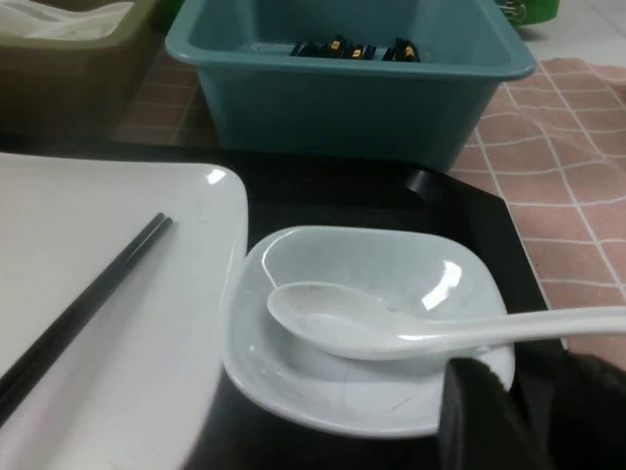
Prompt: Now determine: the dish seen at (361,254) or point (74,76), which is farther from the camera? Use a full sentence.
Response: Between the dish seen at (361,254) and point (74,76), the object deeper in the scene is point (74,76).

Prompt: Let me check the distance from point (191,179) to the spoon seen at (400,329). Use a full sentence.
Response: Going straight from point (191,179) to the spoon seen at (400,329) covers 6.8 inches.

Prompt: Say how far the dish seen at (361,254) is from point (429,121). Use a full sentence.
Response: The estimated distance from point (429,121) to the dish seen at (361,254) is 5.5 inches.

